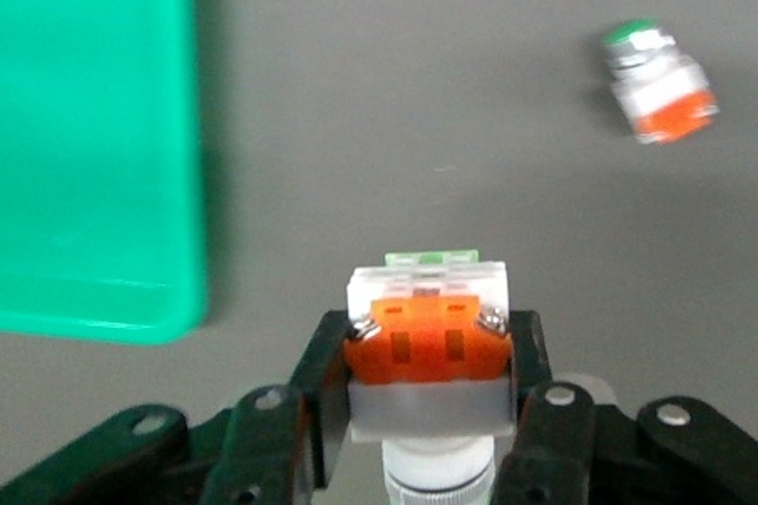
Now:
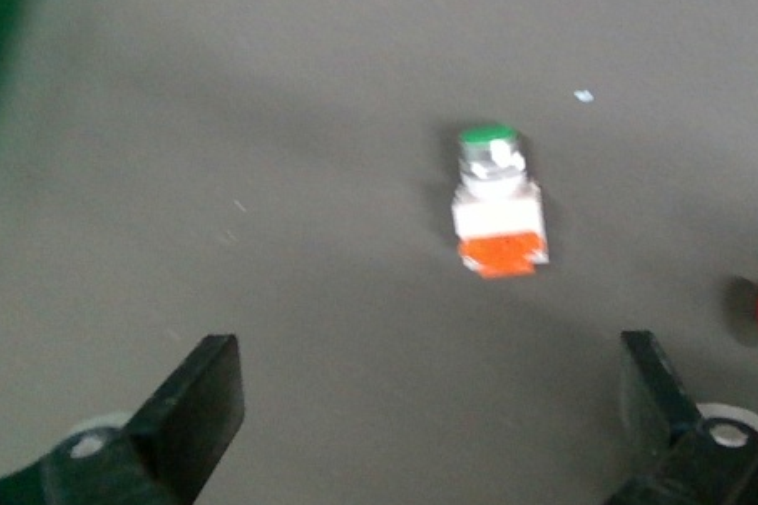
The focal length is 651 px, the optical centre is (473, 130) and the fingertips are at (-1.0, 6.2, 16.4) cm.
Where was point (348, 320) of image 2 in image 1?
[564, 224]
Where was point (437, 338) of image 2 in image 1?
[643, 211]
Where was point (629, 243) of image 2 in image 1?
out of view
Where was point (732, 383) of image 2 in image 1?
out of view
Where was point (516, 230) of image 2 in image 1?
[687, 93]
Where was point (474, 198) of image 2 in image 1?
[641, 82]
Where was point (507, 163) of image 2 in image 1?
[660, 43]
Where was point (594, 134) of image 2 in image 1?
out of view
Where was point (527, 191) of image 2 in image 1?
[684, 60]
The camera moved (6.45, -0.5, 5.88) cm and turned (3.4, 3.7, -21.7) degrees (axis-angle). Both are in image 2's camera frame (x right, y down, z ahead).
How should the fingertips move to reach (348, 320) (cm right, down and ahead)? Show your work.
Same point in image 1: (564, 224)
Lens distortion: small
Without the rotation = (564, 224) rotated by (-3.4, -3.7, 21.7) degrees = (475, 282)
Shift in x = 475 - 348 = 127 px
Pixels from centre = 475 - 473 = 2 px
Depth = (focal length * move right - pixels from centre * move ahead) / shift = (651 * 6.45 - 2 * 5.88) / 127 = (4198.95 - 11.76) / 127 = 4187.19 / 127 = 33.0 cm
Right of the camera = (x - centre x) * depth / focal length = (348 - 473) * 33.0 / 651 = -6.3 cm
Down from the camera = (y - centre y) * depth / focal length = (320 - 130) * 33.0 / 651 = 9.6 cm
Offset = (right, down, depth) - fingertips = (-6.3, 9.6, 33.0) - (-1.0, 6.2, 16.4) = (-5.3, 3.4, 16.6) cm
Between the fingers? no
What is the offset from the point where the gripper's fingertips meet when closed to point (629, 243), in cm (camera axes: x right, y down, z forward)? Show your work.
Same point in image 1: out of view, so can't triangulate
Estimated depth: about 31.3 cm
Right of the camera = (x - centre x) * depth / focal length = (629 - 473) * 31.3 / 651 = 7.5 cm
Down from the camera = (y - centre y) * depth / focal length = (243 - 130) * 31.3 / 651 = 5.4 cm
Offset = (right, down, depth) - fingertips = (7.5, 5.4, 31.3) - (-1.0, 6.2, 16.4) = (8.5, -0.8, 14.9) cm
Between the fingers? no
